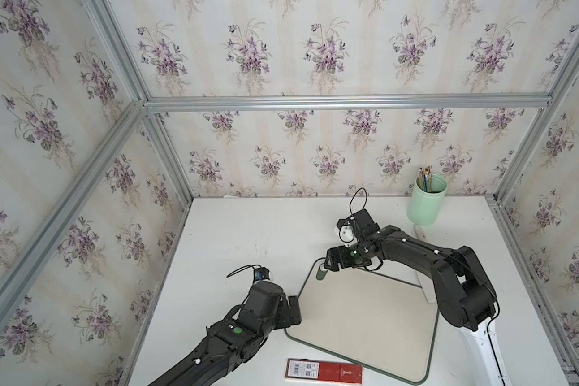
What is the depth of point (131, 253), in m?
0.93
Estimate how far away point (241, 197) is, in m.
1.25
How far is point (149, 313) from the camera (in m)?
0.98
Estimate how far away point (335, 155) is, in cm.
115.0
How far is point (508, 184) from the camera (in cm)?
121.9
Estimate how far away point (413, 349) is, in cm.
85.9
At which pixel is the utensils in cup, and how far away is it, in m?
(425, 175), 1.050 m
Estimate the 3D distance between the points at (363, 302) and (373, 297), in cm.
3.5
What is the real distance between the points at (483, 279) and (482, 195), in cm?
76.2
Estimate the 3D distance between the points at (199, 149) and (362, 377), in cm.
89.2
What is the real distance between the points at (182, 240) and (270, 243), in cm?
30.4
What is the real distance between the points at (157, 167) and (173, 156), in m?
0.06
